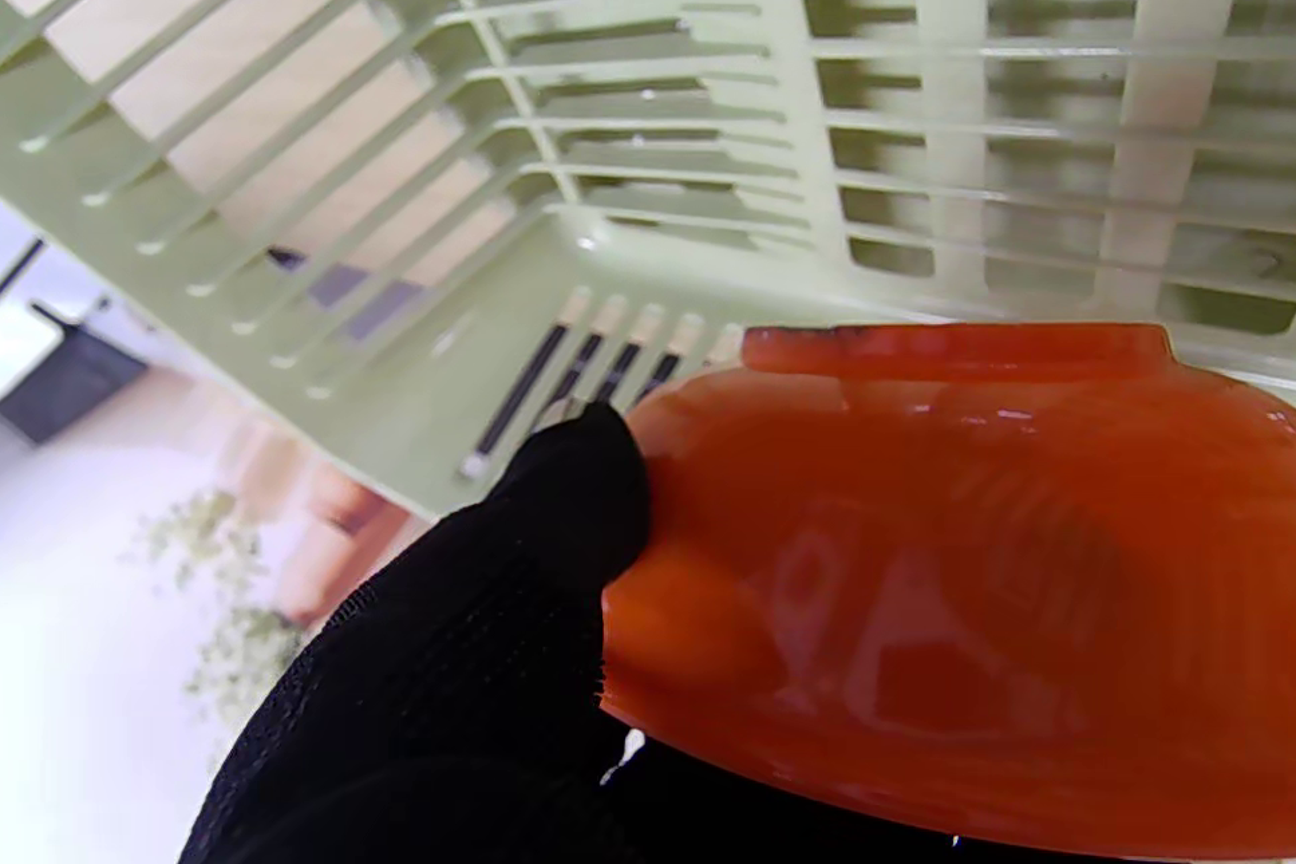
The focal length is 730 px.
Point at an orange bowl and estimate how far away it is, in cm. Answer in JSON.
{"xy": [1023, 602], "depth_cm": 9.0}
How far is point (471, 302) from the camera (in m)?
0.33
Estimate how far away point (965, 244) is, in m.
0.22
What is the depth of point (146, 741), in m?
0.56
